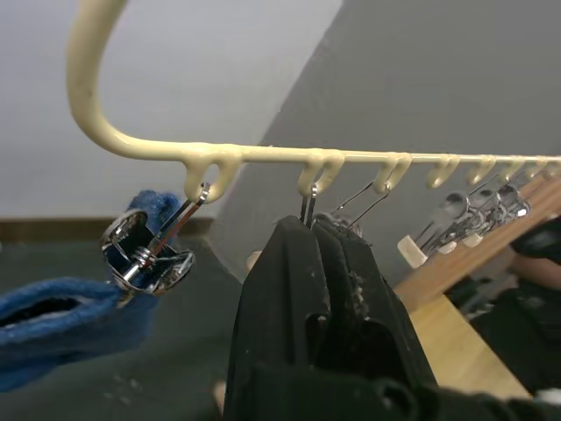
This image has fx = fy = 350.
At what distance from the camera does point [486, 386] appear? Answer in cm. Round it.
51cm
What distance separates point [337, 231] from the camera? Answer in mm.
87mm
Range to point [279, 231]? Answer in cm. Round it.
8cm
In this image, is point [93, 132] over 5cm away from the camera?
yes
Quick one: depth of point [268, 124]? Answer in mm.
1050mm
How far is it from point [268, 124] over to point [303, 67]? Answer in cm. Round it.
20cm
